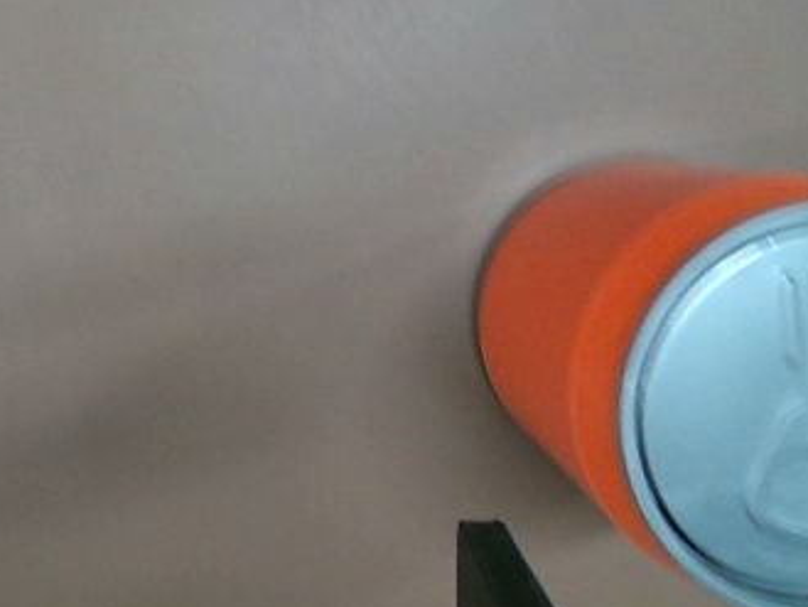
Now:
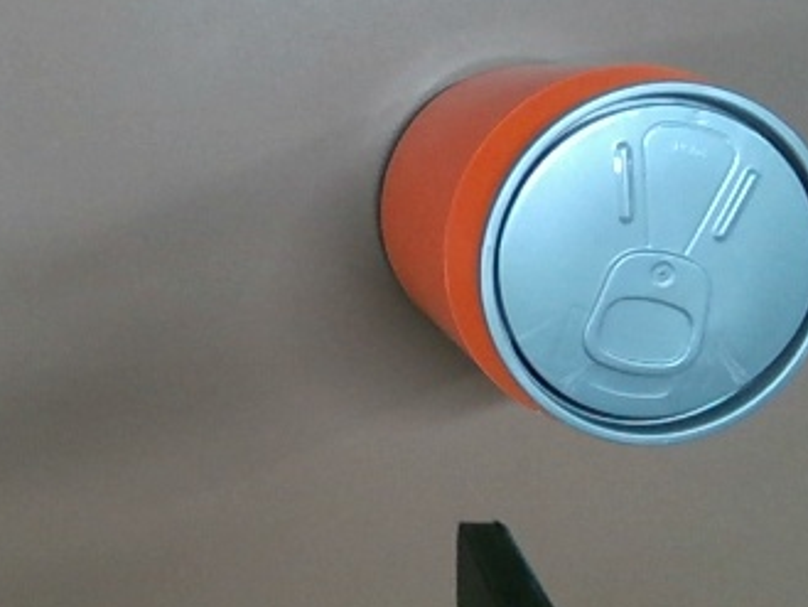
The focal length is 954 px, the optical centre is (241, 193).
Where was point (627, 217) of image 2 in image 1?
[795, 360]
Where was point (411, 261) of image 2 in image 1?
[520, 387]
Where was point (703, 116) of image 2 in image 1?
out of view
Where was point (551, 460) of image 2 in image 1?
[669, 598]
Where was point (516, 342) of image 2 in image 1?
[665, 504]
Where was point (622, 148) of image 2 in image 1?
[788, 280]
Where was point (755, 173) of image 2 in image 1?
out of view
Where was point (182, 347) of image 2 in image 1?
[257, 470]
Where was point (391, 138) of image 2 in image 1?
[486, 240]
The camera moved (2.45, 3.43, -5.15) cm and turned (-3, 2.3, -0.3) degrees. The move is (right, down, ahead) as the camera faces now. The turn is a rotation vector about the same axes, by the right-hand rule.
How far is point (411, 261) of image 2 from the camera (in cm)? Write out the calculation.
Same point in image 1: (520, 387)
Lens distortion: small
Without the rotation = (520, 387) rotated by (3, -2.3, 0.3) degrees = (476, 335)
Parallax in y = 335 - 261 = 74 px
Pixels from centre = 335 - 193 = 142 px
Depth = (focal length · move down - pixels from centre · move ahead) / parallax = (954 · 3.43 - 142 · (-5.15)) / 74 = (3272.22 - (-731.3)) / 74 = 4003.52 / 74 = 54.1 cm
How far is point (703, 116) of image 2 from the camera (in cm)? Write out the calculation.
Same point in image 1: out of view, so can't triangulate
Estimated depth ≈ 41.9 cm
